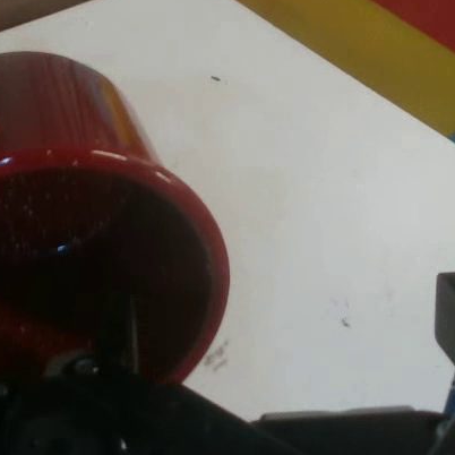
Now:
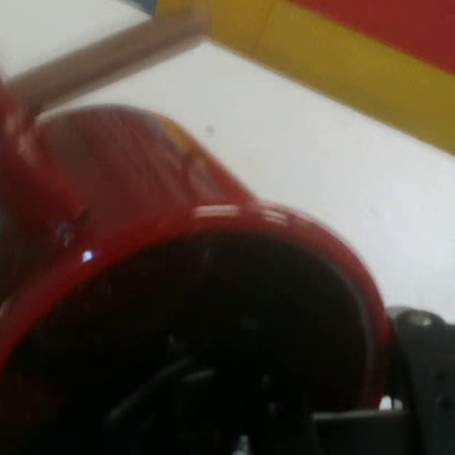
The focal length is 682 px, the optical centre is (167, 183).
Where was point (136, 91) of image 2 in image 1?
[154, 34]
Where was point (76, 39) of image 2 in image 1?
out of view
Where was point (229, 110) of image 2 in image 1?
[238, 63]
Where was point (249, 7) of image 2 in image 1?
out of view
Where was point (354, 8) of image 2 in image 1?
out of view
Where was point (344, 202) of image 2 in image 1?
[332, 162]
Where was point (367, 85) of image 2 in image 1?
[376, 55]
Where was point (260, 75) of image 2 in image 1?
[272, 33]
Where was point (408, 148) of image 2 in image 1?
[399, 120]
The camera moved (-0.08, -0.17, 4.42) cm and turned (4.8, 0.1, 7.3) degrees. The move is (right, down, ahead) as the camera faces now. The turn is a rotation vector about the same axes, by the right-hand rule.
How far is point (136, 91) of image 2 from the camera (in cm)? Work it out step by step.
Match in image 1: (154, 34)
Lens distortion: small
Without the rotation = (154, 34) rotated by (-4.8, -0.1, -7.3) degrees = (138, 96)
Disparity in y = 96 − 91 = 5 px, too small to triangulate
Estimated depth ≈ 54.9 cm
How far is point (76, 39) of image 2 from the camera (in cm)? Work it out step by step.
Match in image 1: out of view, so can't triangulate
Estimated depth ≈ 56.8 cm
